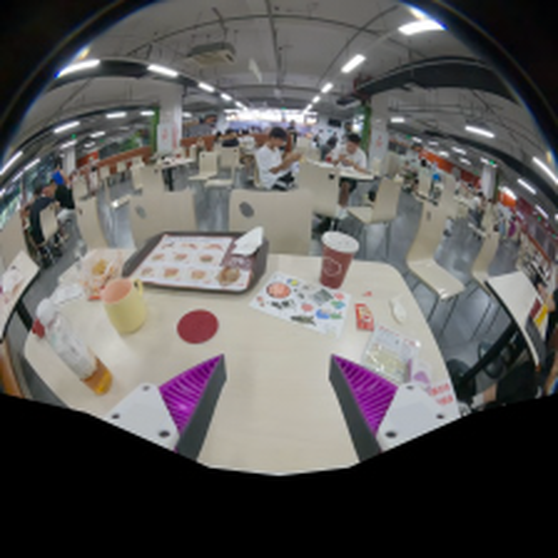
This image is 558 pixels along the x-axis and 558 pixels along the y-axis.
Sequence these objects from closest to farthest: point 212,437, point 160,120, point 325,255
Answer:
point 212,437, point 325,255, point 160,120

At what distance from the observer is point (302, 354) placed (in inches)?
15.41

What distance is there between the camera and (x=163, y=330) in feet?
1.337

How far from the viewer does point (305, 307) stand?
49.4cm

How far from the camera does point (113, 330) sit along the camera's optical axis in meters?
0.382

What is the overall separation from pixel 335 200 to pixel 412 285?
1157 mm

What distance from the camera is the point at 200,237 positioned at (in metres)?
0.718

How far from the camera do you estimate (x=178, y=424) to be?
7.0 cm

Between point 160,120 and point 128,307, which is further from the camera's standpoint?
point 160,120

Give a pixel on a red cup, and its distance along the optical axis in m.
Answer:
(337, 260), 0.496 m

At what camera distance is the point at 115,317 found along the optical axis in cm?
34.6

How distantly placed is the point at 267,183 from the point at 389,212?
1464 mm

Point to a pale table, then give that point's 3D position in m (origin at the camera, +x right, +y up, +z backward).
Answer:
[275, 399], at (-0.007, -0.198, -0.316)

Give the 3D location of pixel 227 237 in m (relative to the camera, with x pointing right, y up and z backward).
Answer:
(-0.175, 0.137, -0.719)

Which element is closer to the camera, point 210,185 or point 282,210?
point 282,210

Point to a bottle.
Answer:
(75, 349)

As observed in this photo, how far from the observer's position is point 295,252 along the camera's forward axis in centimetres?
97.6

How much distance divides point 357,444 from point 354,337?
1.240 feet

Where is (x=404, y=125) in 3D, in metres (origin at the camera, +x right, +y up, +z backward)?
(4.231, 5.143, -4.954)

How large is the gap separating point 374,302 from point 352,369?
43.9 centimetres
